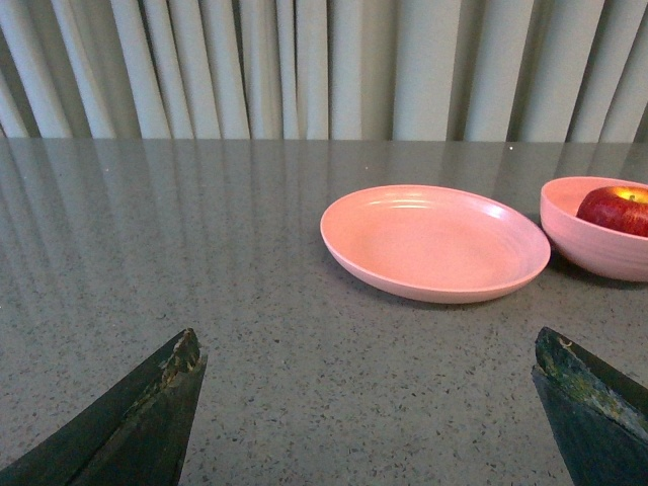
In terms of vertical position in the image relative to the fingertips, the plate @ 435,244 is further up.
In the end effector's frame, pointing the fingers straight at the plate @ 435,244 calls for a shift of 9.6cm to the right and 11.4cm down.
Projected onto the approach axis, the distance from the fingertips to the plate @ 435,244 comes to 24.9cm.
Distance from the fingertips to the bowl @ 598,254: 28.6cm.
